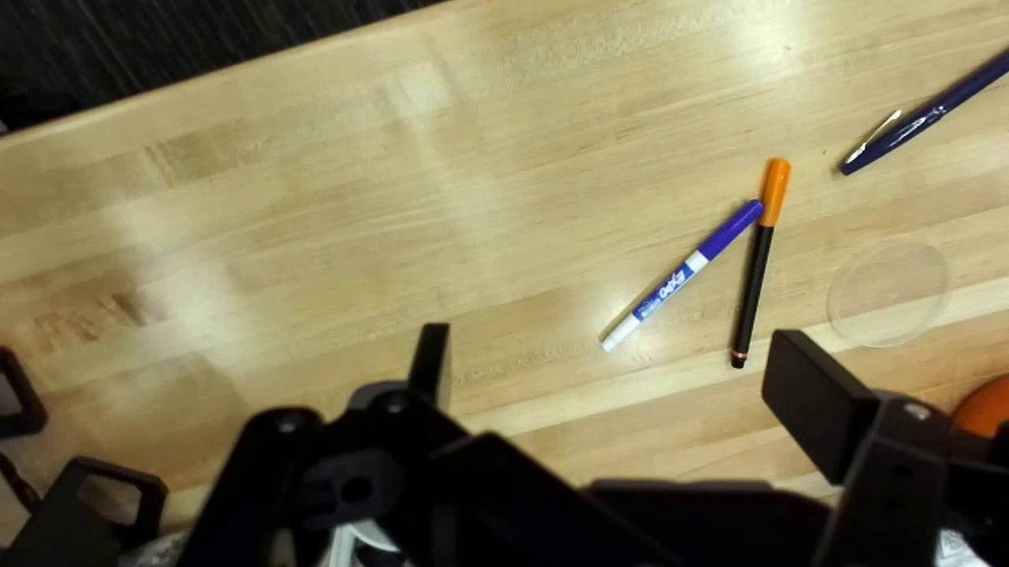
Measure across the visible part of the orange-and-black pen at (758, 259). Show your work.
Real size ≈ 14.2 cm
Opposite edges: (735, 367), (781, 158)
Size in pixels = sqrt((781 - 735)^2 + (367 - 158)^2) = 214 px
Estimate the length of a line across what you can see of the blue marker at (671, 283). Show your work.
Real size ≈ 13.6 cm
Opposite edges: (602, 347), (760, 202)
Size in pixels = sqrt((760 - 602)^2 + (347 - 202)^2) = 214 px
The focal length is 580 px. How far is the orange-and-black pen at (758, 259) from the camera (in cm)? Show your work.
Distance from the camera = focal length * real size / size in pixels = 580 * 14.2 / 214 = 38.5 cm
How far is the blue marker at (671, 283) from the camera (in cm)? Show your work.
Distance from the camera = focal length * real size / size in pixels = 580 * 13.6 / 214 = 36.9 cm
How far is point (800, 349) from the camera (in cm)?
14.2
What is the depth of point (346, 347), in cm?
39.3
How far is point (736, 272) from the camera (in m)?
0.382
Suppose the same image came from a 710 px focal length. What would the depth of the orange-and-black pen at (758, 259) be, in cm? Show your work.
Distance from the camera = focal length * real size / size in pixels = 710 * 14.2 / 214 = 47.1 cm
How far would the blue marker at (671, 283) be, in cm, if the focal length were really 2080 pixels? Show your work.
Distance from the camera = focal length * real size / size in pixels = 2080 * 13.6 / 214 = 132.2 cm
